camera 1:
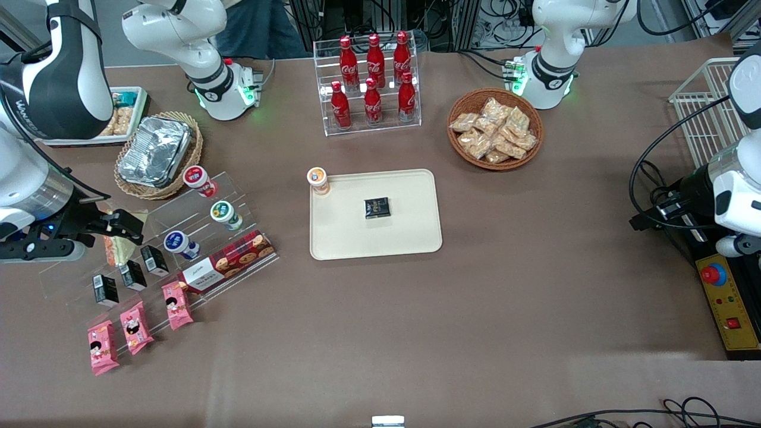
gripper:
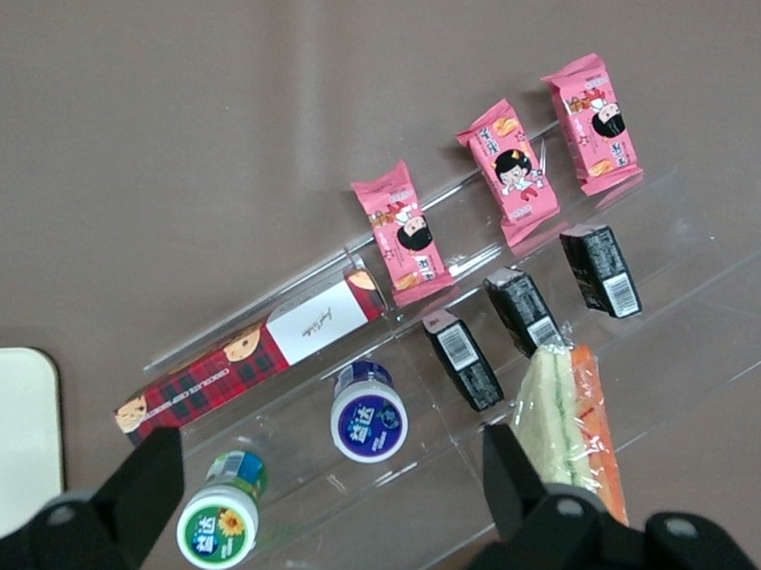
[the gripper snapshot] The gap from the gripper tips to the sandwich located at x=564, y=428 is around 23.4 cm.
